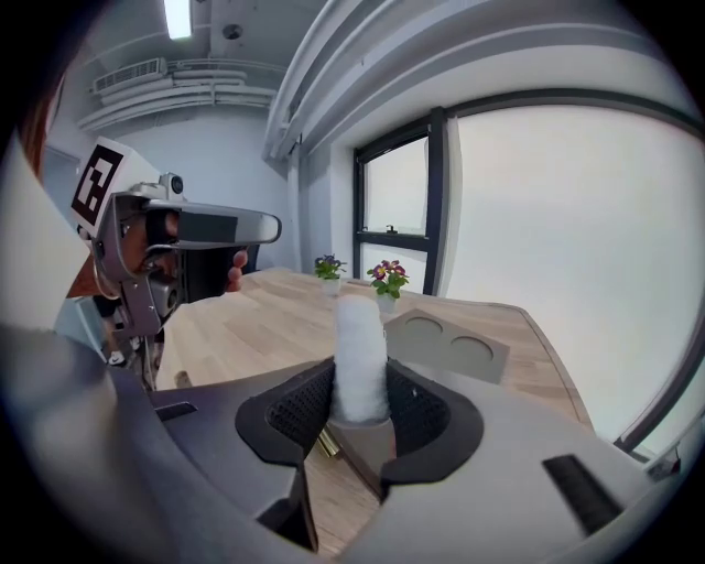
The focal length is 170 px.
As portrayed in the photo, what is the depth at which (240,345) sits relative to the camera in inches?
12.79

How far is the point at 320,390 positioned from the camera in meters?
0.081

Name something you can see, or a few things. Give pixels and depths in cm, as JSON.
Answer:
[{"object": "cylinder", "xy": [359, 350], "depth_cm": 10.2}, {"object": "box", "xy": [446, 344], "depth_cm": 27.8}]

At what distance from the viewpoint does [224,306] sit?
0.494 meters

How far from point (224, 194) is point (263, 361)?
7.359 feet

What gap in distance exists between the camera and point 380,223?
1426 millimetres

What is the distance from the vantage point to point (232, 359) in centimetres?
27.9

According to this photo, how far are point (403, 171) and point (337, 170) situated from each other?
631 millimetres

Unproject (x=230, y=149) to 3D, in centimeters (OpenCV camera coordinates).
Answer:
(-156.5, -159.6, 140.1)

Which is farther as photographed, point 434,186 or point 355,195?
point 355,195

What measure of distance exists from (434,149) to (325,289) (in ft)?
3.342

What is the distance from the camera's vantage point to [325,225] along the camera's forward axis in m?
1.586

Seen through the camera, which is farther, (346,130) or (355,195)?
(355,195)

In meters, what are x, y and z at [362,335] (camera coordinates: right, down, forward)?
(0.002, 0.037, 0.107)

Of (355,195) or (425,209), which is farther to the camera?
(355,195)

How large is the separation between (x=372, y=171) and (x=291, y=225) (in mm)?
1178

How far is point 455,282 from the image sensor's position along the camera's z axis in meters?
0.988

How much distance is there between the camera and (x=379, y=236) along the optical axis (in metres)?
1.406
